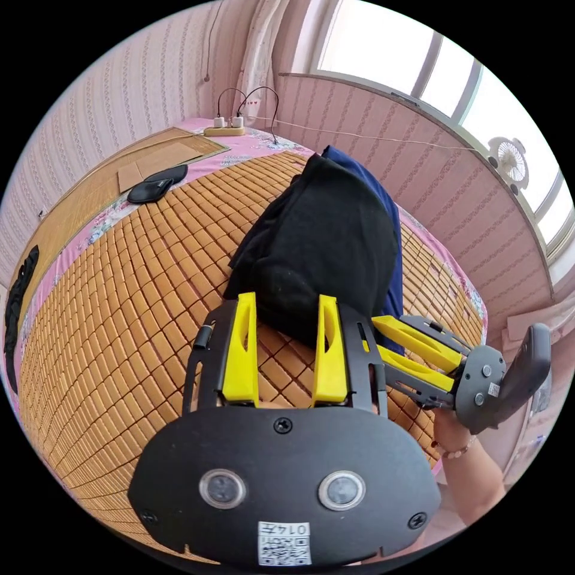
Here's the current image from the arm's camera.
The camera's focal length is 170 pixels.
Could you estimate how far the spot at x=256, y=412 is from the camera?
5.0 centimetres
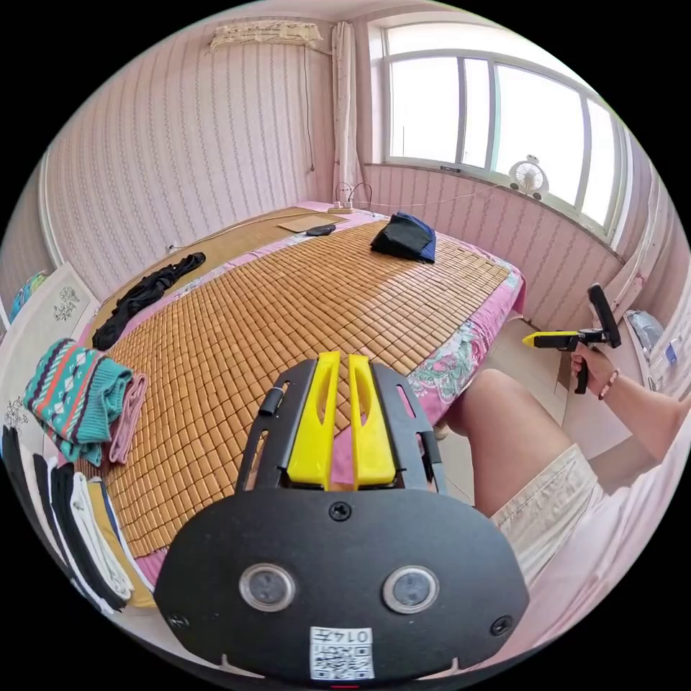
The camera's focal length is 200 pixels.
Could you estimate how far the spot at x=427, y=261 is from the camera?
77.2 centimetres
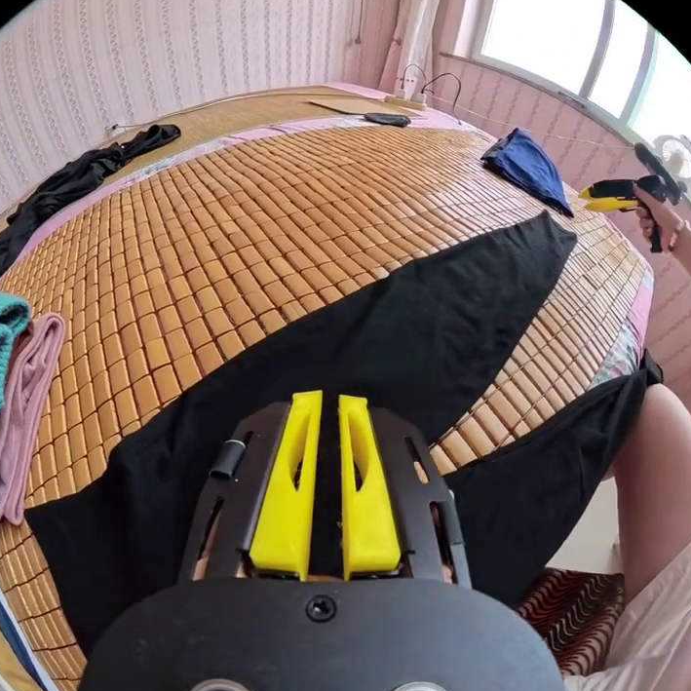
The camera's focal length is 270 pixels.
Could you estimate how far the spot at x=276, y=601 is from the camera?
3.8 centimetres
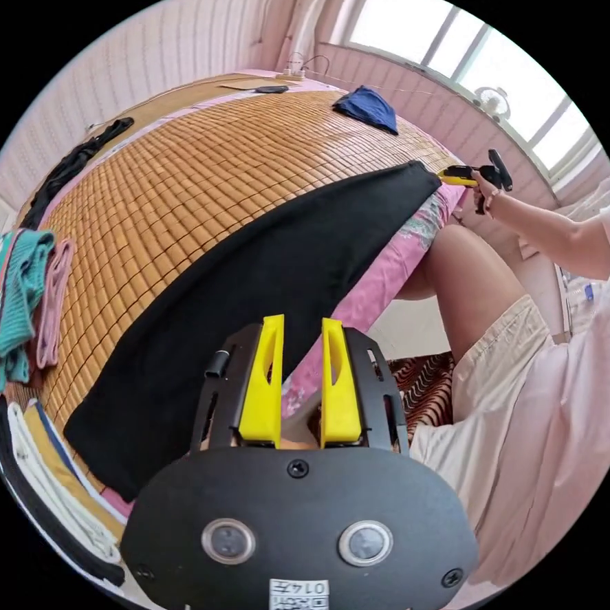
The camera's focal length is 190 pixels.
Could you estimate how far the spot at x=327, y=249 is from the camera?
30.7 centimetres
